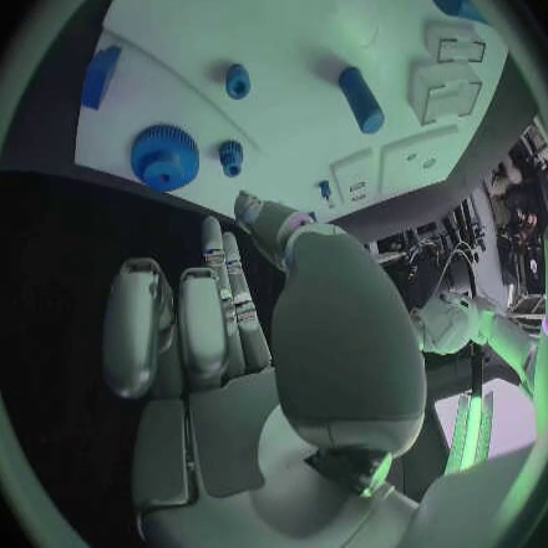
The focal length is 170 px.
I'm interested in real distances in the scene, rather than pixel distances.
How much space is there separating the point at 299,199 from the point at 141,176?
0.676ft

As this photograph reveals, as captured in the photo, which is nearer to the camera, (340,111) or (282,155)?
(340,111)

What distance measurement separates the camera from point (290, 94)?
0.089 m

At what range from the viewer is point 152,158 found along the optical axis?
0.098 meters

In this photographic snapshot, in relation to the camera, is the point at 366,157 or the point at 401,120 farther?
the point at 366,157

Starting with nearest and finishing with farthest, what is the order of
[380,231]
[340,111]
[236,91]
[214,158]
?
[236,91]
[340,111]
[214,158]
[380,231]

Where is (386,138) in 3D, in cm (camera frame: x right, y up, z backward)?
(12.6, 12.1, -13.9)

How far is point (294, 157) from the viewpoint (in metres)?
0.158

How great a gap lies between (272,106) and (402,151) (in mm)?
165

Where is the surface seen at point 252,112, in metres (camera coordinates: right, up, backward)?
(-0.016, 0.092, -0.099)

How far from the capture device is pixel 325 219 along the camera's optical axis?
13.11 inches

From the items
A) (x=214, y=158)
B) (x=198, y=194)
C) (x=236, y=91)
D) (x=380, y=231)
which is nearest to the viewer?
(x=236, y=91)

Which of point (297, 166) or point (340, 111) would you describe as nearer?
point (340, 111)

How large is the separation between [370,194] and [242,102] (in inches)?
9.59

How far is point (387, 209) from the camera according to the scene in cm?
32.6

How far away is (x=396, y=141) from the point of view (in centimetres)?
14.1

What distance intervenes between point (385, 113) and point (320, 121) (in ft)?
0.215

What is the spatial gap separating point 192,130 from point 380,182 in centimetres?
25.3

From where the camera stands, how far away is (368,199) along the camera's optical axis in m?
0.265

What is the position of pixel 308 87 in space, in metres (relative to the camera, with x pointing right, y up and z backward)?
(0.023, 0.100, -0.085)

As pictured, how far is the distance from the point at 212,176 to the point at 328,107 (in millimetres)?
124

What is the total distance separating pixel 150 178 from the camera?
0.109 meters

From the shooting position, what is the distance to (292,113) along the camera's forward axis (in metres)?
0.106
